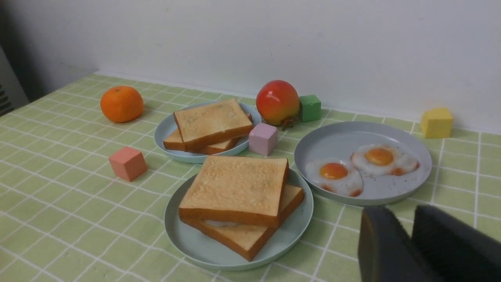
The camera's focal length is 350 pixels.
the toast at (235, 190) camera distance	44 centimetres
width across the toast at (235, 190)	12 centimetres
